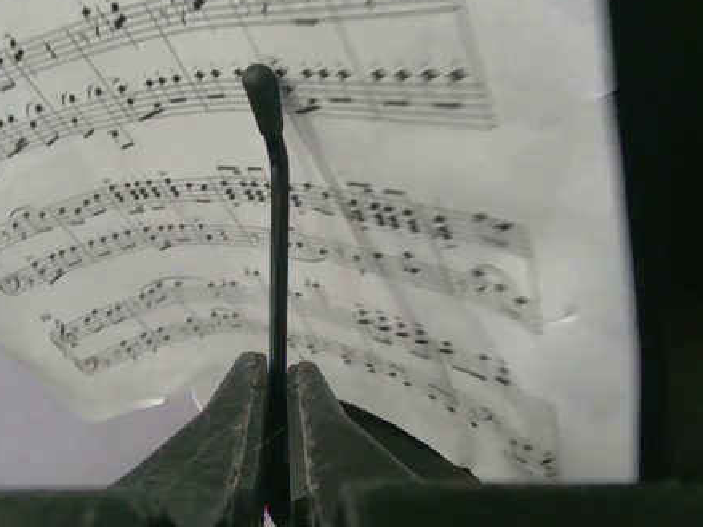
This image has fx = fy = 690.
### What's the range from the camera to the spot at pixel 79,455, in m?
about 0.695m

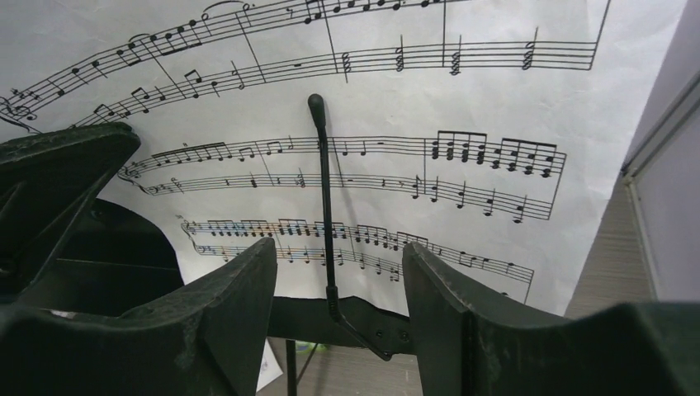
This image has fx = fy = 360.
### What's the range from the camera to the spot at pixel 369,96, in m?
about 0.125m

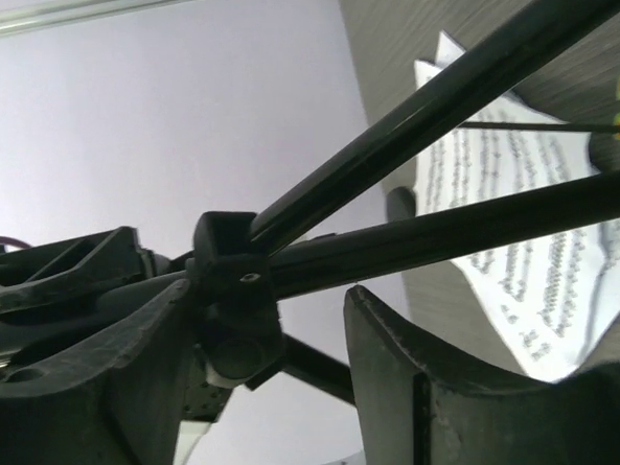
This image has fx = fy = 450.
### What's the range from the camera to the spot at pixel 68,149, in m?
about 0.748m

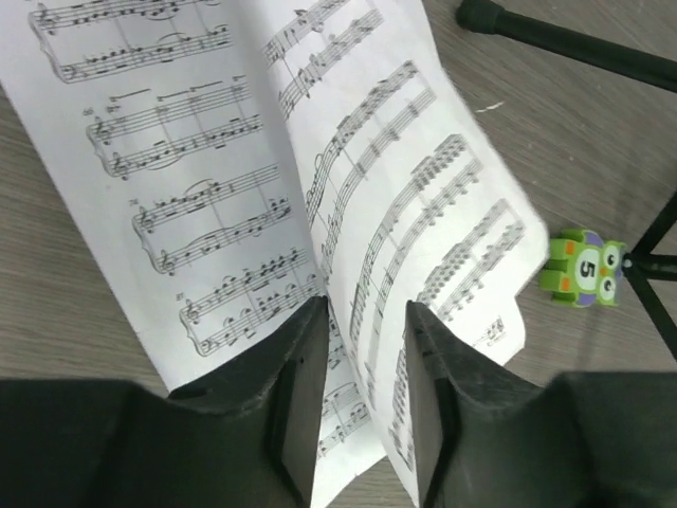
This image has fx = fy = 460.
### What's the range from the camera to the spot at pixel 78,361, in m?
about 0.199m

